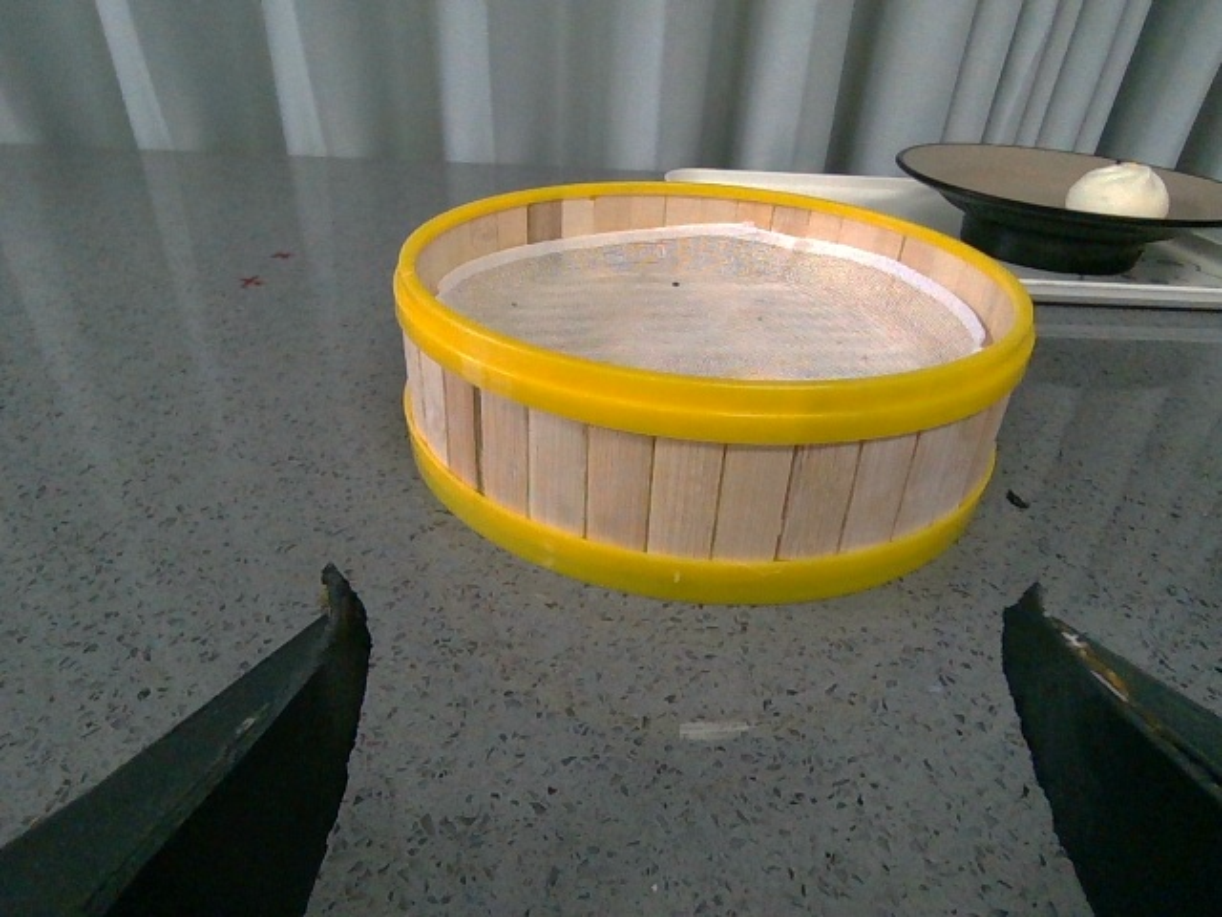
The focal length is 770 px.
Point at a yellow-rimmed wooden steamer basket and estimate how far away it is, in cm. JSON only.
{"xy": [669, 486], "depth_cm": 19.4}
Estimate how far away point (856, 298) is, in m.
0.34
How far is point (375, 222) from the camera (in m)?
0.53
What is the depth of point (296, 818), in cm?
8.0
